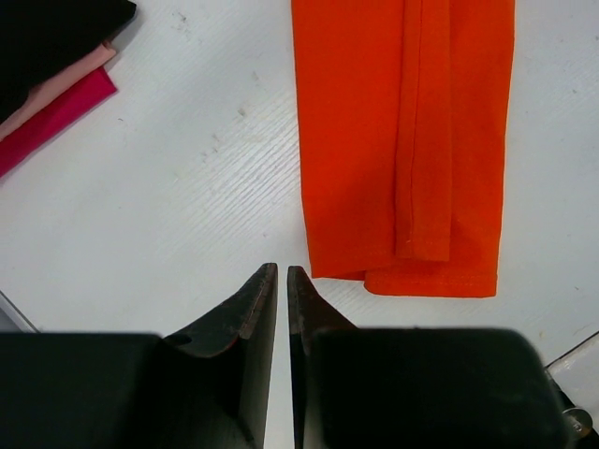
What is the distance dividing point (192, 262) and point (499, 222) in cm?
25.3

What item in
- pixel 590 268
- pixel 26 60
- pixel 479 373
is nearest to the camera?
pixel 479 373

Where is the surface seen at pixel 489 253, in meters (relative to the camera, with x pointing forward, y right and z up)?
(0.282, 0.151, -0.018)

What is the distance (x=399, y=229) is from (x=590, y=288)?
0.17m

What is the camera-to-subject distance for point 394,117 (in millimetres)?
278

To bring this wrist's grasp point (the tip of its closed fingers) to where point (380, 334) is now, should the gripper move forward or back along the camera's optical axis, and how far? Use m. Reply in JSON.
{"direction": "back", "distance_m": 0.114}

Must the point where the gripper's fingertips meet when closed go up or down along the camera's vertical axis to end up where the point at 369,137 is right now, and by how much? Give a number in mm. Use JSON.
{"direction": "up", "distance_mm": 89}

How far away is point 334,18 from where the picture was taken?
0.27 meters

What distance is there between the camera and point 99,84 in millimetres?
289

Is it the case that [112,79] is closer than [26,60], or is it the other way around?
[26,60]

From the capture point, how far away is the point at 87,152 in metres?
0.31

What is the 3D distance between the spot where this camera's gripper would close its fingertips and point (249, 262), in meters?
0.17

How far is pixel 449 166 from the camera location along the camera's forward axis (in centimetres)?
26.9

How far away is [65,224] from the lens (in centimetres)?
32.0

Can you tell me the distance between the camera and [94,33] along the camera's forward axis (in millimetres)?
265

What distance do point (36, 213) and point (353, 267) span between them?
0.28 meters

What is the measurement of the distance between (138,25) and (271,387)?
326 millimetres

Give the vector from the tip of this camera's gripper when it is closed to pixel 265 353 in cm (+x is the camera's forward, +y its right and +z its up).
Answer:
(-2.9, -0.5, -2.3)

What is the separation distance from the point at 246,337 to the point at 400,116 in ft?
0.80

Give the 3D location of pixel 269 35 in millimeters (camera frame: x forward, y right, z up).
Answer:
(283, -21, 152)

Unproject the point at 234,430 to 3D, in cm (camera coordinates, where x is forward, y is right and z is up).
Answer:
(7.1, -1.2, -3.9)

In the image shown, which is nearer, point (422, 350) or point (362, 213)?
point (422, 350)

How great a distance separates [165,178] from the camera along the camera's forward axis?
307 millimetres

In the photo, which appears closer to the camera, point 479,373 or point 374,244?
point 479,373

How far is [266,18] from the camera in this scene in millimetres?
281

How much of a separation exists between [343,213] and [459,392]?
10.26 inches

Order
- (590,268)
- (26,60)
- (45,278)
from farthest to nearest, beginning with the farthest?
(45,278), (590,268), (26,60)
